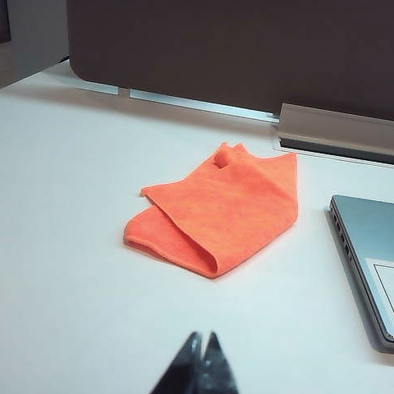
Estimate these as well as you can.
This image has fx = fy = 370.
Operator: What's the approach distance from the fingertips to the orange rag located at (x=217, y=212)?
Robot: 30 cm
